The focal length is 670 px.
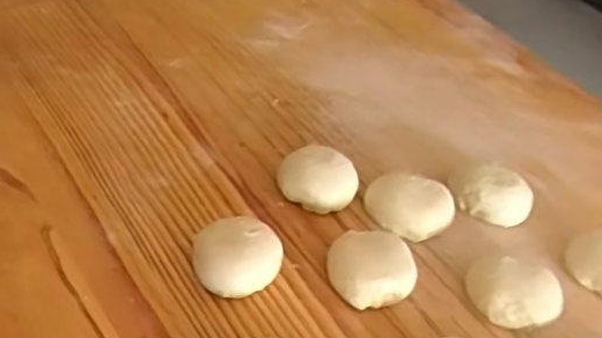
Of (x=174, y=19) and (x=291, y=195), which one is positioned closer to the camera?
(x=291, y=195)

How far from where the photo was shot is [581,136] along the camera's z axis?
750 mm

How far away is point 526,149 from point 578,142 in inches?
2.30

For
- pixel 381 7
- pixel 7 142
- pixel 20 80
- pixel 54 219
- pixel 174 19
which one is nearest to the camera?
pixel 54 219

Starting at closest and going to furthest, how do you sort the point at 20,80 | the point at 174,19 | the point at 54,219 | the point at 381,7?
the point at 54,219 < the point at 20,80 < the point at 174,19 < the point at 381,7

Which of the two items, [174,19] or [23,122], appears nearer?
[23,122]

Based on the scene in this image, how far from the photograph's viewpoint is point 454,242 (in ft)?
1.962

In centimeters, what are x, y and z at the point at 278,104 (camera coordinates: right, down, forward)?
(-2.6, -6.6, 70.4)

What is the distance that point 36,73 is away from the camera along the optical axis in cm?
66.7

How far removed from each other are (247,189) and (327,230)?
0.259 feet

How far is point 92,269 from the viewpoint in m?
0.489

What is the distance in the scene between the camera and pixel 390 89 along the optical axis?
767mm

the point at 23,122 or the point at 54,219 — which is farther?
the point at 23,122

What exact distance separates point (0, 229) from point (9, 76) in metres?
0.222

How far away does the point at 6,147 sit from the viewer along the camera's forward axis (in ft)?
1.881

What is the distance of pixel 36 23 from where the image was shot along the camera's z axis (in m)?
0.735

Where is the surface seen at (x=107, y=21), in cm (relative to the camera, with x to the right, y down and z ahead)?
(-22.2, -16.9, 74.9)

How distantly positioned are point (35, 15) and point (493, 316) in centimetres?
57.9

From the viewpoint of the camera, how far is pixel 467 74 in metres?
0.814

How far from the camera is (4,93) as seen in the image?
0.632 m

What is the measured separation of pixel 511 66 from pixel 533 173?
193 mm

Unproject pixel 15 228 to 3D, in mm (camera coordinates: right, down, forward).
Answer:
(-226, 46, 498)

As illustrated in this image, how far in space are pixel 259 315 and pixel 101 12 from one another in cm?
44.5
